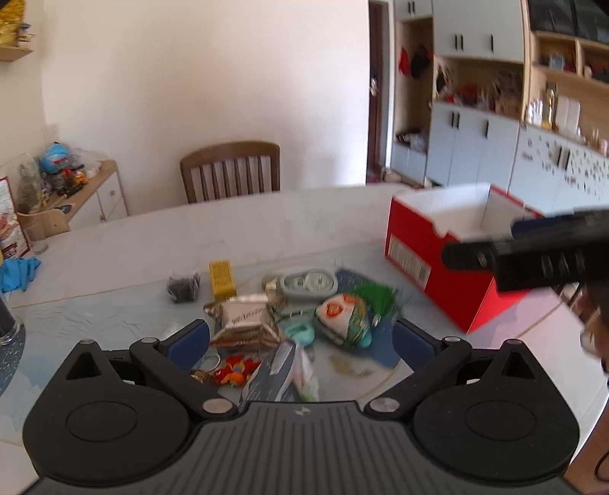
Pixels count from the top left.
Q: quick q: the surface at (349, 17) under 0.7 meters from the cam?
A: No.
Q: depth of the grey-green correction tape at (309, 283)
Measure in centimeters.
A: Roughly 39.3 centimeters from the viewpoint.
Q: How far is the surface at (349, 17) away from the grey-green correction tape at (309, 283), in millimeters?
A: Around 1408 millimeters.
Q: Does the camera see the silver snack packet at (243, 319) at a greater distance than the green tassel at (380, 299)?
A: No.
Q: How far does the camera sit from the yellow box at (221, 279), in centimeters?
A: That's 38.8 centimeters.
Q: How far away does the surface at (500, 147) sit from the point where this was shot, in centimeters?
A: Roughly 168.6 centimeters.
